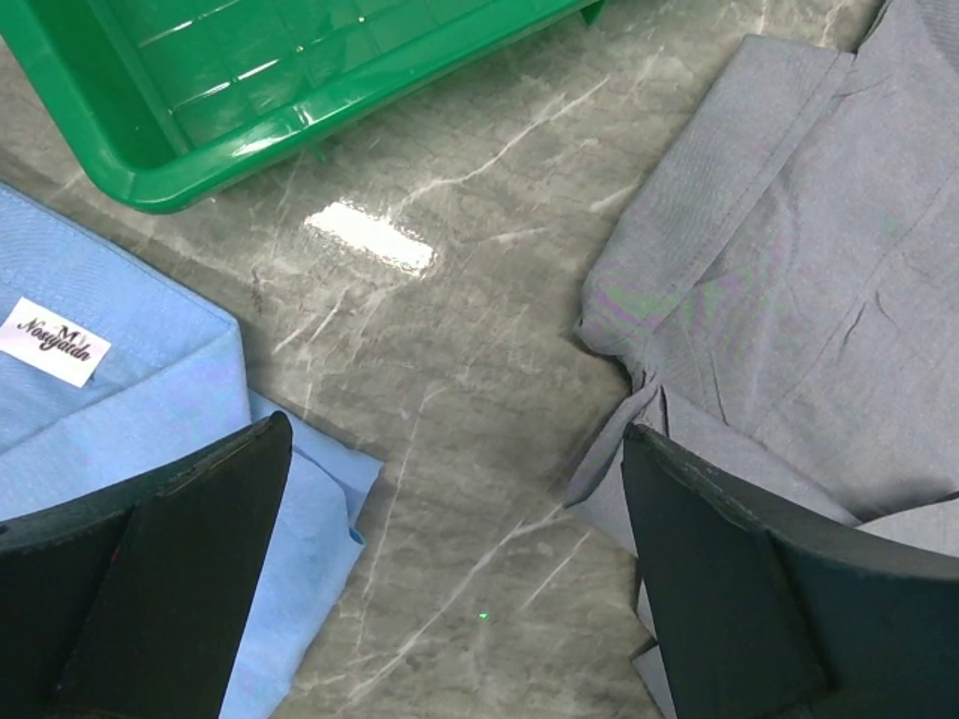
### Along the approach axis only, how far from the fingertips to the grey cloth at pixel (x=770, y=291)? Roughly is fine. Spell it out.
eleven centimetres

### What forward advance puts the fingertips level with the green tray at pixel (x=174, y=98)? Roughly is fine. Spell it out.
fourteen centimetres

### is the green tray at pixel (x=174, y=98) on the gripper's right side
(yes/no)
no

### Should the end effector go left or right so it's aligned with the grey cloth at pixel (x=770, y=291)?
right

